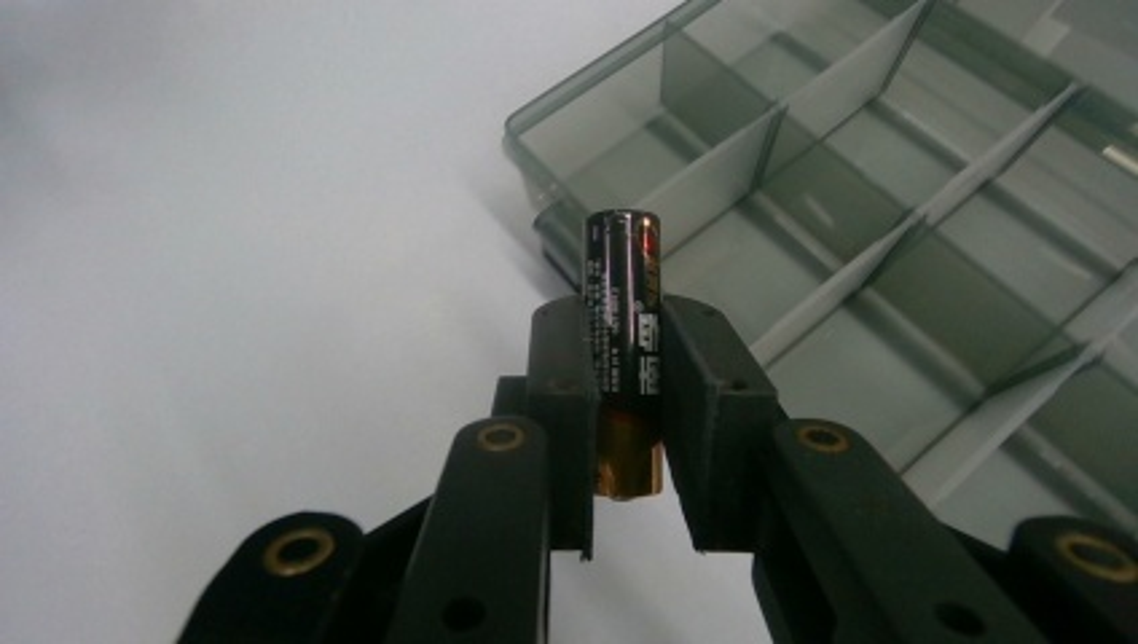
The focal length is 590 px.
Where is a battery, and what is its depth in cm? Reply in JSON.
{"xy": [621, 232], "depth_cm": 10.5}
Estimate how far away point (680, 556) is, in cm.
16.1
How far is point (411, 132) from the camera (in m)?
0.229
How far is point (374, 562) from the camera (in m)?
0.062
